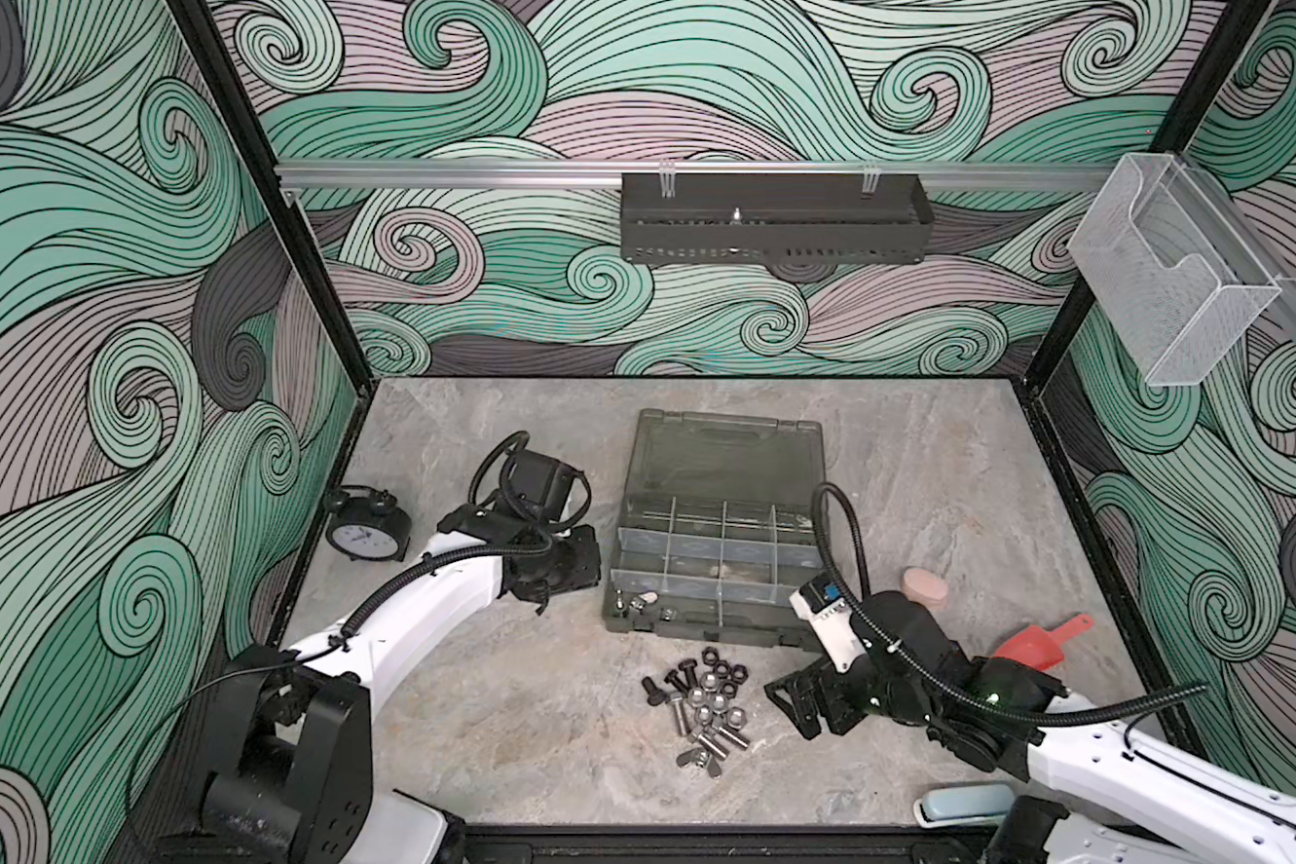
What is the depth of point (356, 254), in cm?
108.5
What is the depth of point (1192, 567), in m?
0.924
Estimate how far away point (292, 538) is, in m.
1.060
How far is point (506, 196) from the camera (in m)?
1.017
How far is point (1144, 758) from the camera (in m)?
0.498
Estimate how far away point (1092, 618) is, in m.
0.947
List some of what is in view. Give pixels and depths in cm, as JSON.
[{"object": "pale blue rectangular case", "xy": [946, 805], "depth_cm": 76.3}, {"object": "black alarm clock", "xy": [367, 524], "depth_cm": 93.8}]
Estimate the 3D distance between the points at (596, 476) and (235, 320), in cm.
53.2
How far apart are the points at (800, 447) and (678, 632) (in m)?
0.389
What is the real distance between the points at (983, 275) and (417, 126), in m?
0.869
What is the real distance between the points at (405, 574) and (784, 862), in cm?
53.1
